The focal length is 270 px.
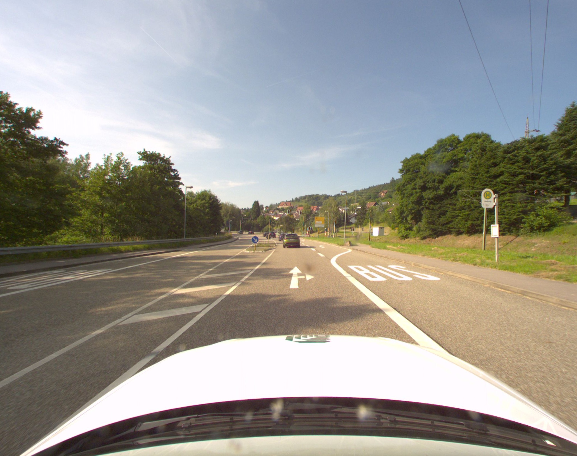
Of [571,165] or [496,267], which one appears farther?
[571,165]

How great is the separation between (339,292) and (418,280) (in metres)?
3.35

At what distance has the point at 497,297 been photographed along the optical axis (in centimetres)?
611

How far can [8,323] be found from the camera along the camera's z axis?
5254 mm

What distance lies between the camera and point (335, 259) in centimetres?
1607

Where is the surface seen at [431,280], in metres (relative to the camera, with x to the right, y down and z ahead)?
(4.70, 1.70, 8.54)

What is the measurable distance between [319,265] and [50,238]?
57.4 feet

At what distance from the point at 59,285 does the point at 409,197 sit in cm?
5465

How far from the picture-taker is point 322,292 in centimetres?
698

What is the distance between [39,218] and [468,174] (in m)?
49.8

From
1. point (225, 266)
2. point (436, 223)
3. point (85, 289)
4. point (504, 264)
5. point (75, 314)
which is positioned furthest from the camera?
point (436, 223)

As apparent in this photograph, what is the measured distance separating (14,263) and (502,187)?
156 feet

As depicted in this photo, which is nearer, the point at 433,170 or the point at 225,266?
the point at 225,266

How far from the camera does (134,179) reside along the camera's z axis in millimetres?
27910

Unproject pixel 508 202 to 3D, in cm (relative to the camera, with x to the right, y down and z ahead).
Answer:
(2871, -321, 3360)

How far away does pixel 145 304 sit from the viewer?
6.32 meters

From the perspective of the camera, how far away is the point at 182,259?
17541 mm

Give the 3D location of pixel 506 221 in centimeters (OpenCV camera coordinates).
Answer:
(2793, -85, 3300)

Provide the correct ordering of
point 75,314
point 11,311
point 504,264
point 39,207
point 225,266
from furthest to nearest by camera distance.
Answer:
point 39,207, point 225,266, point 504,264, point 11,311, point 75,314

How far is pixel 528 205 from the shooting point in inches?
1212

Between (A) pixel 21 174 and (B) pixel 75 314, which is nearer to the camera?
(B) pixel 75 314

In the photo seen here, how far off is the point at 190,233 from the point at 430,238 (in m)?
41.4

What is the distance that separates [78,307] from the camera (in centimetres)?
631
